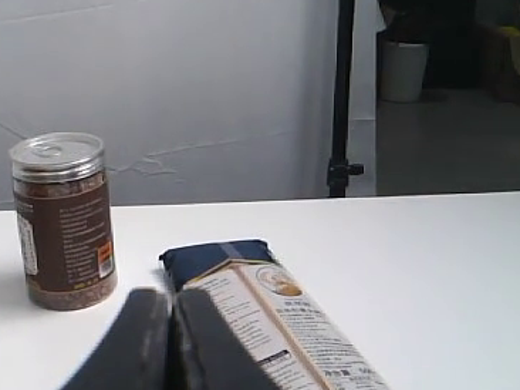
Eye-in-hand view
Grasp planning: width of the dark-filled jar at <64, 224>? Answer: 7.0 centimetres
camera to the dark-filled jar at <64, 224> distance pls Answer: 51.5 centimetres
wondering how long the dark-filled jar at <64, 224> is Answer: 14.0 centimetres
